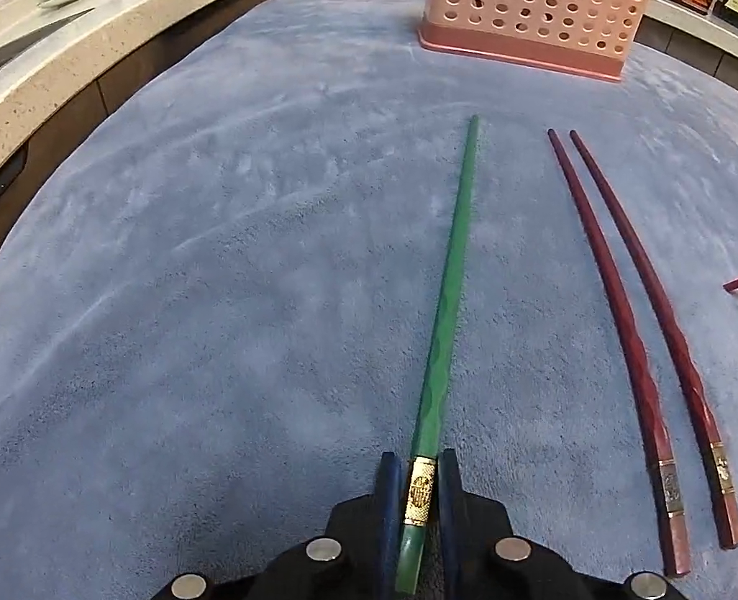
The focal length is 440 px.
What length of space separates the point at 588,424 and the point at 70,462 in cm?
17.5

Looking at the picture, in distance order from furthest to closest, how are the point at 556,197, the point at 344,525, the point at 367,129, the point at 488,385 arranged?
1. the point at 367,129
2. the point at 556,197
3. the point at 488,385
4. the point at 344,525

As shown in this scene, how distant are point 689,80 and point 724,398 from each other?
1.532 ft

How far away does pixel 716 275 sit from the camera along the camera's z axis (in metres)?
0.175

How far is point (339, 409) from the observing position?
13.2 cm

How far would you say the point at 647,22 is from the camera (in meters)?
0.560

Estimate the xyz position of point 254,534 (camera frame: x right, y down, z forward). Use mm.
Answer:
(-34, 64, 108)

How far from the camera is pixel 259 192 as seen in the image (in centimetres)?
19.5

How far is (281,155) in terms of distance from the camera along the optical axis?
0.697 ft

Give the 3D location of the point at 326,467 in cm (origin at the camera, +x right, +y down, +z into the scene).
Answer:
(-1.3, 4.7, 12.0)

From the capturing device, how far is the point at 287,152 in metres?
0.215

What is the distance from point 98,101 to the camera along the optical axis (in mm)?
306

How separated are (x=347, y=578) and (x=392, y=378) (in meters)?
0.074

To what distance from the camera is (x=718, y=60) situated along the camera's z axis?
1.821 feet

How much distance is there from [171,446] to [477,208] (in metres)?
0.154

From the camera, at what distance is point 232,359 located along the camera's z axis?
0.466 ft

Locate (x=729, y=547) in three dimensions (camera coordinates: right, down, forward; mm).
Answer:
(122, 82, 95)

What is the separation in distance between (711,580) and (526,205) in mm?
175

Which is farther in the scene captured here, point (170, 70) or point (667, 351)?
point (170, 70)

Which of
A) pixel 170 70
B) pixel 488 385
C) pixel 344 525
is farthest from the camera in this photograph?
pixel 170 70

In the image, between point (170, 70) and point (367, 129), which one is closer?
point (367, 129)

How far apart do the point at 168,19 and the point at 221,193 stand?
0.313 m

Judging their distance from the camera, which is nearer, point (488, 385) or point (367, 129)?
point (488, 385)
